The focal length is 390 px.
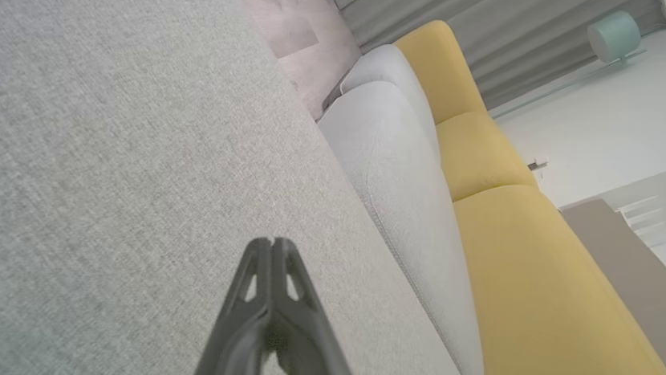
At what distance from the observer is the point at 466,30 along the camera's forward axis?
3427mm

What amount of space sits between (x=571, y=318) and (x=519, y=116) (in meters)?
2.477

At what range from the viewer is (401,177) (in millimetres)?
811

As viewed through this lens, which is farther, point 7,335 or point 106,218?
point 106,218

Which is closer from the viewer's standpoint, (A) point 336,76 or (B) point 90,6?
(B) point 90,6

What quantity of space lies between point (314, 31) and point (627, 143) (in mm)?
1673

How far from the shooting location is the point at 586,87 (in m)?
3.072

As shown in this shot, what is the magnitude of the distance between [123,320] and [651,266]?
1.699 meters

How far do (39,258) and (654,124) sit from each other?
2661mm

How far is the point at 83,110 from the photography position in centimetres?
14.4

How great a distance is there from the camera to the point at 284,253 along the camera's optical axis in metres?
0.097

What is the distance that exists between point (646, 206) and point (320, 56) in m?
1.628

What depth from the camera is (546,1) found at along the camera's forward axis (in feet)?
10.804

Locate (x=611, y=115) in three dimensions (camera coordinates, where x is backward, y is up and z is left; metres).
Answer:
(-2.474, 0.399, -1.555)

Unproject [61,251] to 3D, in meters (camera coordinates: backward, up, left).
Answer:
(-0.115, -0.021, 0.088)

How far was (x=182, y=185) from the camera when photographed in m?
0.175

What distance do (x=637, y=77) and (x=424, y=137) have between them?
215.8cm

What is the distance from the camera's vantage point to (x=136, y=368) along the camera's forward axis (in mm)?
121

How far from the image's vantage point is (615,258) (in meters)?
1.505

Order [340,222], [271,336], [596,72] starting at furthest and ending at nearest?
[596,72]
[340,222]
[271,336]

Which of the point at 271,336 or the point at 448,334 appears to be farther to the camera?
the point at 448,334

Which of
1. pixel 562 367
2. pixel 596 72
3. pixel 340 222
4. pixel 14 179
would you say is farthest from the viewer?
pixel 596 72

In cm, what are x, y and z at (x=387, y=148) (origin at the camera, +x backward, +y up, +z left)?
(-86.9, 7.9, -11.2)
